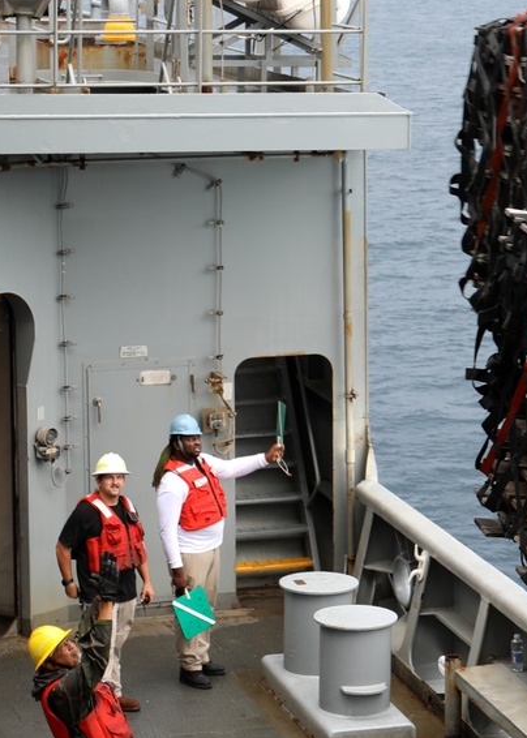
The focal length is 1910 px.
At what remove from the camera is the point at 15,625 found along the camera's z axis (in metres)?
12.8

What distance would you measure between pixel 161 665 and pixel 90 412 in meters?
1.67

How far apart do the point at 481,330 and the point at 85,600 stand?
11.8ft

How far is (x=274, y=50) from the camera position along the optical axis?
44.1 ft

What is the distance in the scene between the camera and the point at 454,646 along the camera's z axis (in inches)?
460

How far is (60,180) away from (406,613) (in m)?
3.49

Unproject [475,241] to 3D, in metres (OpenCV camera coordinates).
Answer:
(0.85, -0.51, 7.59)

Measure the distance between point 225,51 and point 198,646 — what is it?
5263 mm

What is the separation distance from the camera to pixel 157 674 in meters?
12.0

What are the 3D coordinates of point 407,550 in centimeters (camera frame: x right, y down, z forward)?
(95, 119, 1263)

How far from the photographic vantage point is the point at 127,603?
34.6 ft

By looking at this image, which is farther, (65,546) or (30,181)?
(30,181)

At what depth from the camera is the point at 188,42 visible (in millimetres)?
12265

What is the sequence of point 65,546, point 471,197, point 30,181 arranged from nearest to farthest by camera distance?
point 471,197, point 65,546, point 30,181

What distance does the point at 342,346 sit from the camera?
13008mm

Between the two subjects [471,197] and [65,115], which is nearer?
[471,197]

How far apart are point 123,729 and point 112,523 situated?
1893 mm

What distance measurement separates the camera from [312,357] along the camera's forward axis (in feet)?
45.0

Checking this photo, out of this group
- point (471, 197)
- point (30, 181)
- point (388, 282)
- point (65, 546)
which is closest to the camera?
point (471, 197)

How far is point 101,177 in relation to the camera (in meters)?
12.2

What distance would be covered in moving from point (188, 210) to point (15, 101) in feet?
5.62

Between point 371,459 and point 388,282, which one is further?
point 388,282

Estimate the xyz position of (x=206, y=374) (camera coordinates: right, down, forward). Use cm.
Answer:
(-37, 3, 1270)
